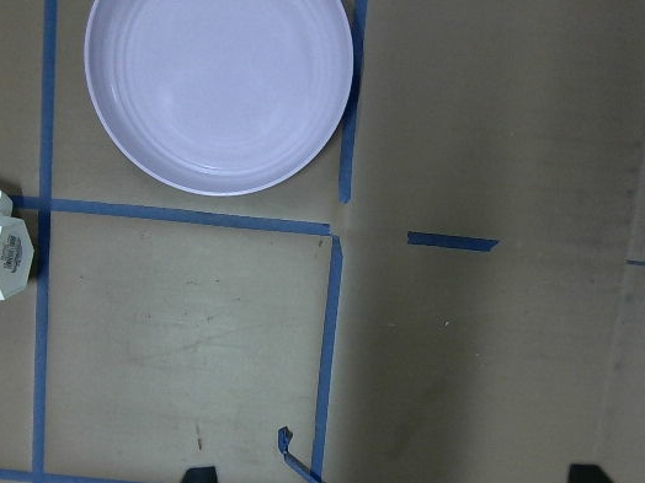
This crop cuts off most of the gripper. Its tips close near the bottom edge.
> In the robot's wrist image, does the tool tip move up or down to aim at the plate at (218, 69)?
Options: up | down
up
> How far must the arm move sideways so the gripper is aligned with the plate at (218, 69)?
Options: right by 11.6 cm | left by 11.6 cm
left by 11.6 cm
